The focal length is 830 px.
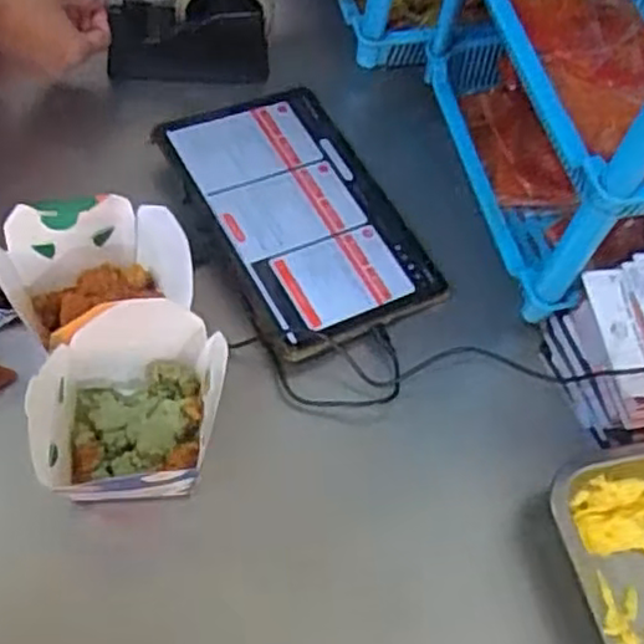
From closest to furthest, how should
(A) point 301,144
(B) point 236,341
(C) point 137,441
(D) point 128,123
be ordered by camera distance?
(C) point 137,441 → (B) point 236,341 → (A) point 301,144 → (D) point 128,123

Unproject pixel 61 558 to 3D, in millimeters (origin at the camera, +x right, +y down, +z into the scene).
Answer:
(-223, 203, 694)

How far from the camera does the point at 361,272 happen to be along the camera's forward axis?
0.71 meters

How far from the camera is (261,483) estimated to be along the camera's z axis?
682 millimetres

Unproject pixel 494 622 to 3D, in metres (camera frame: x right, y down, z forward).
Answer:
(0.138, 0.242, 0.678)

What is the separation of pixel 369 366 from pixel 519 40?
0.29 meters

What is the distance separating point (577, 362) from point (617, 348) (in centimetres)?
6.9

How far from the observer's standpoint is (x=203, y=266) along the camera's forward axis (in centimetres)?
71.1

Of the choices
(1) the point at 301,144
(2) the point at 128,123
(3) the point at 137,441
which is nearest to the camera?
(3) the point at 137,441

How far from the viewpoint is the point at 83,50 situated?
0.74 m

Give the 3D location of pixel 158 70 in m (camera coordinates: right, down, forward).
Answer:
(-0.160, -0.246, 0.799)

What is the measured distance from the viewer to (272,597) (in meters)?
0.71

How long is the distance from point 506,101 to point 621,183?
0.953ft

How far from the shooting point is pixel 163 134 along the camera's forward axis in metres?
0.73

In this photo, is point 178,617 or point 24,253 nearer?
point 24,253

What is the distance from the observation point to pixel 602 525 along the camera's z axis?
2.032ft

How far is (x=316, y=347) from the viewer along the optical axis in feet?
2.16

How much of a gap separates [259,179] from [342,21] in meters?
0.23

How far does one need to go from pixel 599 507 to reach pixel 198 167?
423 millimetres

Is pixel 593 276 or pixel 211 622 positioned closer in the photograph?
pixel 593 276

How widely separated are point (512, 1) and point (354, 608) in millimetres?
516

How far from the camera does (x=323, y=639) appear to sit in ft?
2.31
